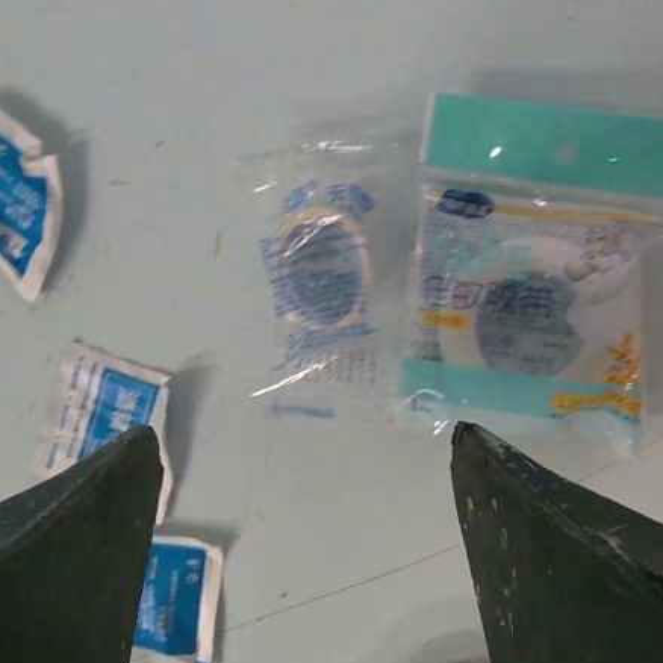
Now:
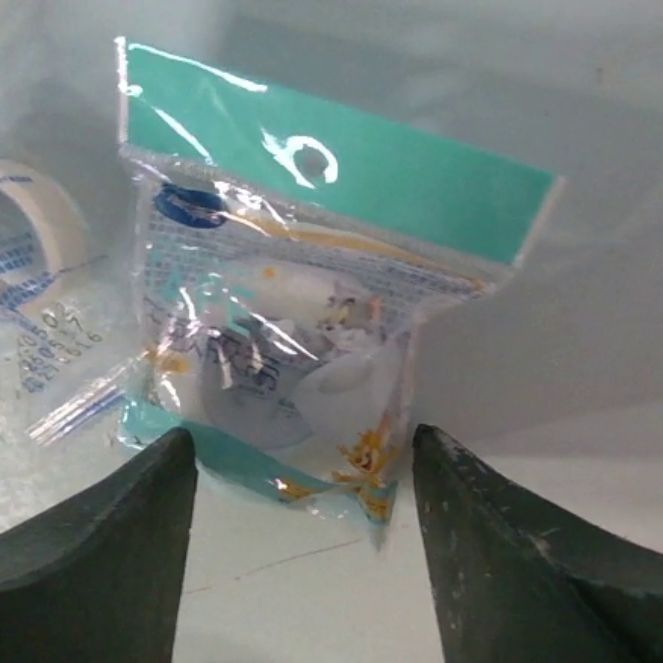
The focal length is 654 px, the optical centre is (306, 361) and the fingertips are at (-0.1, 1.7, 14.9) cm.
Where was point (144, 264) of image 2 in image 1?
[427, 253]
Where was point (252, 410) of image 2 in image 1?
[526, 344]
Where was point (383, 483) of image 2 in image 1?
[636, 382]
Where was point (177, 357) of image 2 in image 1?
[459, 315]
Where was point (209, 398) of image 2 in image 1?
[486, 344]
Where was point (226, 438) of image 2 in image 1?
[501, 374]
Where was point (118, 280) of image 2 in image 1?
[401, 280]
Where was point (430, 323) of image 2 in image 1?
[657, 251]
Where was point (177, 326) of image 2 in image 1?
[460, 288]
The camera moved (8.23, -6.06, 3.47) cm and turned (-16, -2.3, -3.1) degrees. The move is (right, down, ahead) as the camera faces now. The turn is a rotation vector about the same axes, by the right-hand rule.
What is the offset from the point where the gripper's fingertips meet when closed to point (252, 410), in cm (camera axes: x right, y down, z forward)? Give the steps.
Match in image 1: (526, 344)
Lens distortion: small
Corrected for the turn = (526, 344) rotated by (16, 2.3, 3.1) degrees = (572, 167)
Parallax in x = 572 - 252 = 320 px
Pixels from centre = 572 - 306 = 266 px
Depth = (focal length * move right - pixels from centre * move ahead) / parallax = (654 * 8.23 - 266 * 3.47) / 320 = (5382.42 - 923.02) / 320 = 4459.4 / 320 = 13.9 cm
Right of the camera = (x - centre x) * depth / focal length = (252 - 306) * 13.9 / 654 = -1.1 cm
Down from the camera = (y - centre y) * depth / focal length = (410 - 361) * 13.9 / 654 = 1.0 cm
Offset = (right, down, depth) - fingertips = (-1.1, 1.0, 13.9) - (-0.1, 1.7, 14.9) = (-1.0, -0.7, -1.0) cm
Between the fingers? maybe
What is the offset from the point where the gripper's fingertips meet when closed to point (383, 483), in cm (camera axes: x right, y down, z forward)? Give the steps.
Match in image 1: (636, 382)
Lens distortion: small
Corrected for the turn = (636, 382) rotated by (16, 2.3, 3.1) degrees = (683, 214)
Parallax in x = 683 - 383 = 300 px
Pixels from centre = 683 - 306 = 377 px
Depth = (focal length * move right - pixels from centre * move ahead) / parallax = (654 * 8.23 - 377 * 3.47) / 300 = (5382.42 - 1308.19) / 300 = 4074.23 / 300 = 13.6 cm
Right of the camera = (x - centre x) * depth / focal length = (383 - 306) * 13.6 / 654 = 1.6 cm
Down from the camera = (y - centre y) * depth / focal length = (483 - 361) * 13.6 / 654 = 2.5 cm
Offset = (right, down, depth) - fingertips = (1.6, 2.5, 13.6) - (-0.1, 1.7, 14.9) = (1.7, 0.8, -1.3) cm
Between the fingers? yes
